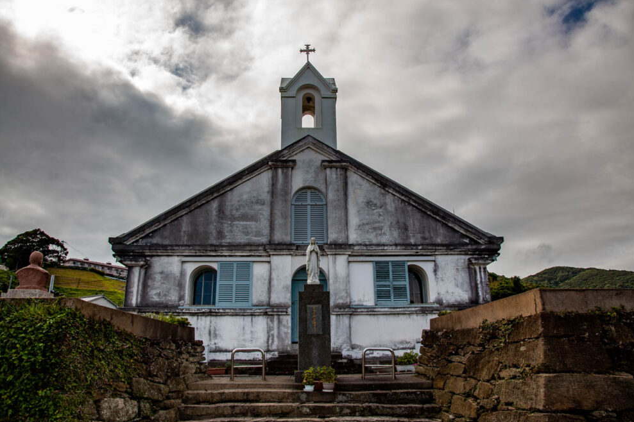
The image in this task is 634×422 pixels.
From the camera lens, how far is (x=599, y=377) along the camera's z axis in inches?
211

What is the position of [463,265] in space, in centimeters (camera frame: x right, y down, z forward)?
(557, 208, 1708)

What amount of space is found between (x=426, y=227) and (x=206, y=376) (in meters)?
10.1

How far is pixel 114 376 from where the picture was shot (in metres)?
6.75

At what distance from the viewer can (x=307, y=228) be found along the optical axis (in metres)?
17.6

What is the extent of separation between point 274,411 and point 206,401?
144 cm

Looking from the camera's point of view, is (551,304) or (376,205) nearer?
(551,304)

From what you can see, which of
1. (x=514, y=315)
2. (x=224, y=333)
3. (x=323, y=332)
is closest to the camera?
(x=514, y=315)

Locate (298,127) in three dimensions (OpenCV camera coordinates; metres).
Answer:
(-0.84, -3.80, 20.56)

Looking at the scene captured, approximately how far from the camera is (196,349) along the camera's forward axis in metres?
10.9

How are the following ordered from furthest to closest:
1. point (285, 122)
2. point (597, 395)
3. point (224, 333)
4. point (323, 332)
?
point (285, 122) → point (224, 333) → point (323, 332) → point (597, 395)

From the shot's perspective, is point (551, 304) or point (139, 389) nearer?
point (551, 304)

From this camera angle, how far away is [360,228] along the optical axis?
685 inches

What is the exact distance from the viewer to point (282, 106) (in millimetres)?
21047

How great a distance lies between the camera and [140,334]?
7901mm

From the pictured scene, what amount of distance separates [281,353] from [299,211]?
542cm

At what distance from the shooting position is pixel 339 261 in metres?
16.9

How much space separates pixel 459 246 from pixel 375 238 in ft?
10.5

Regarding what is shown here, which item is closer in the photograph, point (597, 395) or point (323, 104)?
point (597, 395)

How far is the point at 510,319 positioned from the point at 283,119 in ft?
52.5

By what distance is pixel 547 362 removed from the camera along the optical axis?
5491mm

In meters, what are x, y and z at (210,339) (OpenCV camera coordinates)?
(-3.76, 4.52, 15.80)

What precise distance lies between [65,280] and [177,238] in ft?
154
